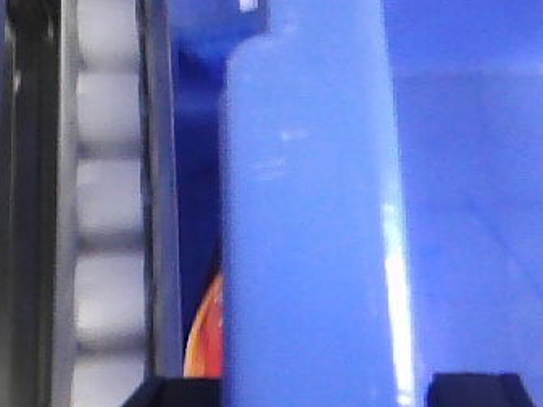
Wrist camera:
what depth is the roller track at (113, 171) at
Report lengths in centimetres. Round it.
29 centimetres

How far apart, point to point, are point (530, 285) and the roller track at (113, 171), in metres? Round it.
0.15 metres

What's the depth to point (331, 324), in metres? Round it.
0.08 metres

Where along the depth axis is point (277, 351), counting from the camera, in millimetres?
81 millimetres

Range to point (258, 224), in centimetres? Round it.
9 centimetres

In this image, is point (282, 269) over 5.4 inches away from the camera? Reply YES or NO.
NO

